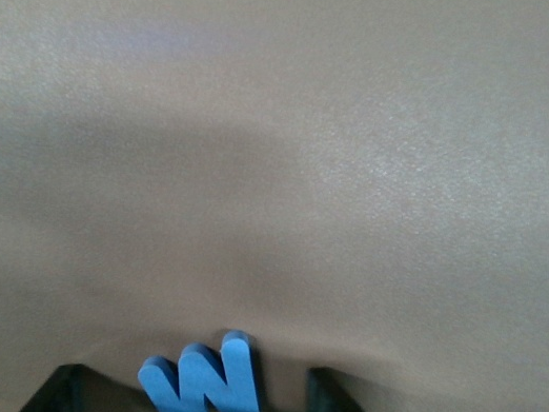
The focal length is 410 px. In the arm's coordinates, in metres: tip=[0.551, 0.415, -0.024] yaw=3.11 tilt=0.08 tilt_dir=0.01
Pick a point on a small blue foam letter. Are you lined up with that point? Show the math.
Small blue foam letter: pixel (224, 384)
Spot straight below the gripper: (196, 370)
Error right in the image ≈ 0.013 m
Error up in the image ≈ 0.008 m, after correcting for the viewing angle (in raw pixels, the point is below the landing spot)
Image right, in the arm's axes = (cos(yaw), sin(yaw)) = (cos(3.11), sin(3.11)) = (-1.000, 0.032)
Image up, in the arm's axes = (-sin(yaw), cos(yaw)) = (-0.032, -1.000)
Move = error right × image right + error up × image up = 0.013 × (-1.000, 0.032) + 0.008 × (-0.032, -1.000) = (-0.013, -0.008) m
New position = tip + move = (0.551, 0.415) + (-0.013, -0.008) = (0.538, 0.407) m
Distance to move = √((-0.013)² + (-0.008)²) = 0.015 m
Lined up (within 0.02 m)? 0.015 < 0.02, so yes
